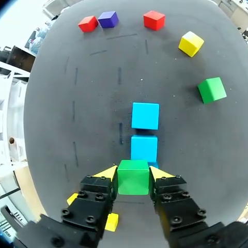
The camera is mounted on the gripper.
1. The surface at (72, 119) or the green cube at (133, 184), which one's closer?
green cube at (133, 184)
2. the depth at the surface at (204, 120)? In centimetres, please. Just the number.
13.0
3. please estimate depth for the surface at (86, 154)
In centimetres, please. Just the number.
16.8
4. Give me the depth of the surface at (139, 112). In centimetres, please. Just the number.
12.1
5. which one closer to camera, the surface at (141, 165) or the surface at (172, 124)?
surface at (141, 165)
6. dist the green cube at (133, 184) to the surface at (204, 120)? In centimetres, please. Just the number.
13.4
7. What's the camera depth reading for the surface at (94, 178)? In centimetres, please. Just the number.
7.8
